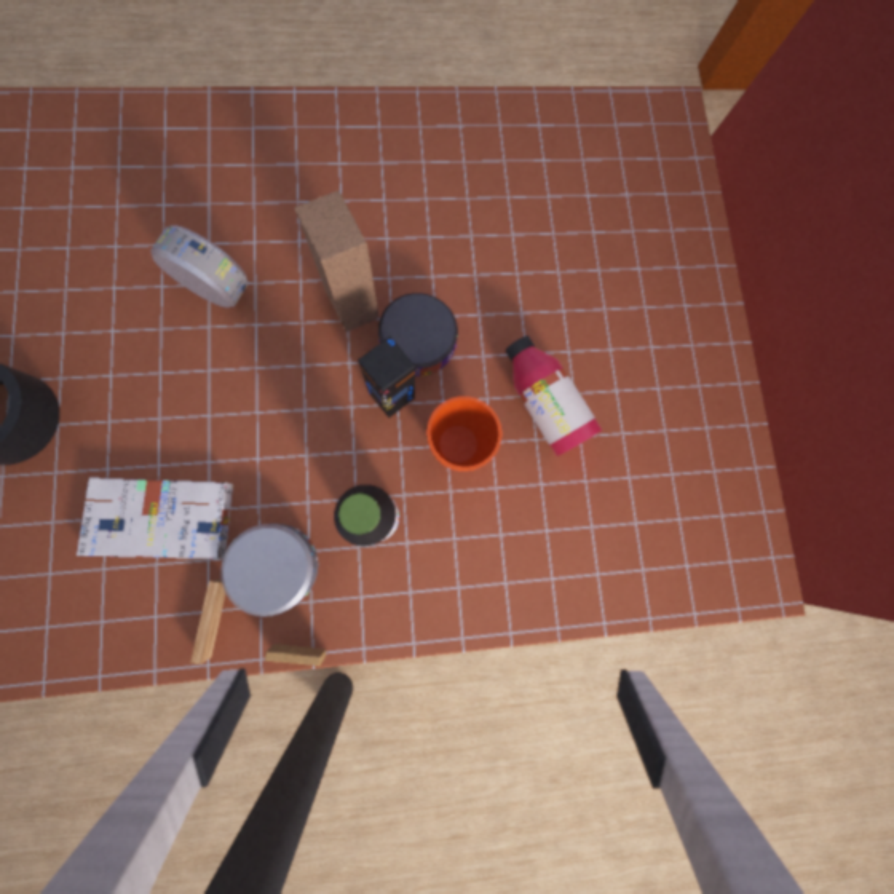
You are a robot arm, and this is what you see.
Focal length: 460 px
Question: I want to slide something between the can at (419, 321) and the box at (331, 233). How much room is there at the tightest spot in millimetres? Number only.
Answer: 9

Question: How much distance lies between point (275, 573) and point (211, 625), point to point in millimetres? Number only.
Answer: 80

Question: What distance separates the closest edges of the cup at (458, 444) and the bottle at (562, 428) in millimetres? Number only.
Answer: 48

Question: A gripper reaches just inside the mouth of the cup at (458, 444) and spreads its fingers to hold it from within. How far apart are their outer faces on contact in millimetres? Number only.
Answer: 66

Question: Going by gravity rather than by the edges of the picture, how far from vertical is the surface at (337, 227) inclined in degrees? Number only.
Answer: 90

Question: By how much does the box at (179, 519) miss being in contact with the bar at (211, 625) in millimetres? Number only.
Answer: 22

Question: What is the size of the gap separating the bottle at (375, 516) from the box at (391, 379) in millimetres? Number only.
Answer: 81

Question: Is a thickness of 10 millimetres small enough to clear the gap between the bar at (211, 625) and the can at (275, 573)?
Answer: no

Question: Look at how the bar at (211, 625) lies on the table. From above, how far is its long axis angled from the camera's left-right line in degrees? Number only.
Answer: 82

